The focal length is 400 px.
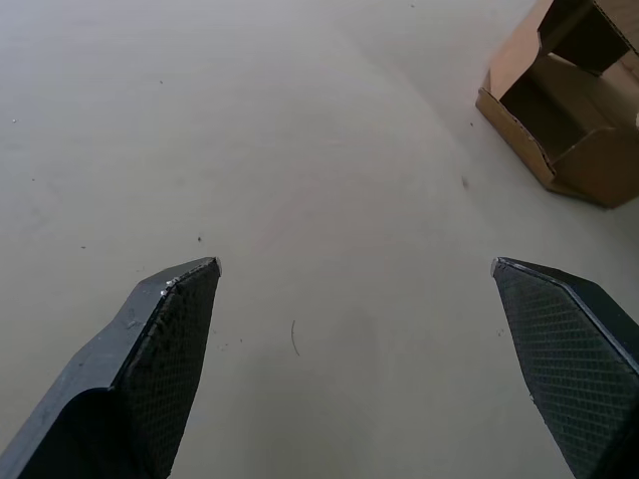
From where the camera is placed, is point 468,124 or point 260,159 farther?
point 468,124

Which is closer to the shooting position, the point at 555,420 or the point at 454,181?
the point at 555,420

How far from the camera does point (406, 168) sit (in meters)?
0.181

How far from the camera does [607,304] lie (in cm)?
7.0

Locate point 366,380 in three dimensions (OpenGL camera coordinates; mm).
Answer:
(14, -43, -123)

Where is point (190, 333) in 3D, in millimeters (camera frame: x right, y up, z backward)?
(-26, -19, -80)

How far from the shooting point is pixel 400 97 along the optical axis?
207 mm

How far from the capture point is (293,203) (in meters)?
0.150

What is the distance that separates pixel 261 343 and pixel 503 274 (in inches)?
2.70

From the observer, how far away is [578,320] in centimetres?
6.9

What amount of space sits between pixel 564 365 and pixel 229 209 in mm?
107

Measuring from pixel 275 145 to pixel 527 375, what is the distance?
0.393 feet

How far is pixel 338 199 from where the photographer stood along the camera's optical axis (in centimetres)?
15.8

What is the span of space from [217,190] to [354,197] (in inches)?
2.12

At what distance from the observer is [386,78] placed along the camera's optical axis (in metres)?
0.211

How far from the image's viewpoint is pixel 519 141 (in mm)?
206

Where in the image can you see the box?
(565, 110)

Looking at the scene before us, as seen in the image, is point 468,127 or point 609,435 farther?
point 468,127
